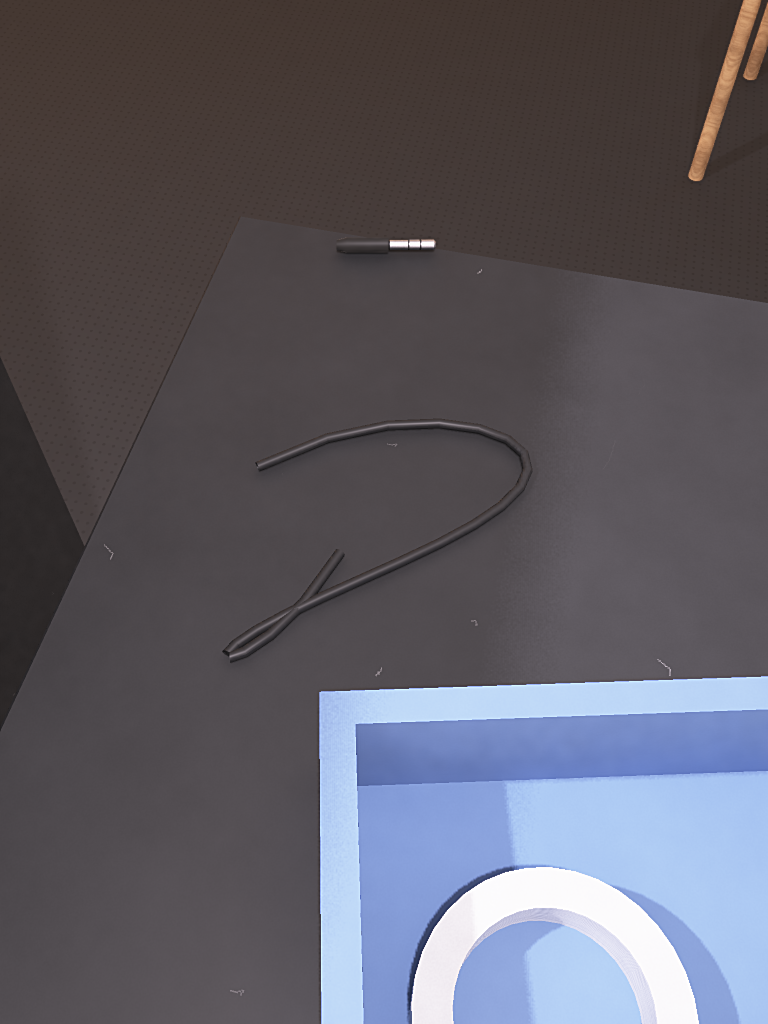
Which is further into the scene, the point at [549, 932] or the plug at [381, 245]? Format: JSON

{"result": "plug at [381, 245]"}

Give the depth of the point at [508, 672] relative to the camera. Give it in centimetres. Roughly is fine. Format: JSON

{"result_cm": 48}

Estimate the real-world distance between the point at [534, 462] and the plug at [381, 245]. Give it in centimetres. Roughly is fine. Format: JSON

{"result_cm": 19}

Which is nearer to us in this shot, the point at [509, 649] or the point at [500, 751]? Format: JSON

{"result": "point at [500, 751]"}

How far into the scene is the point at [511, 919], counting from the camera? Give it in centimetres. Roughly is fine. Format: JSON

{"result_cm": 40}

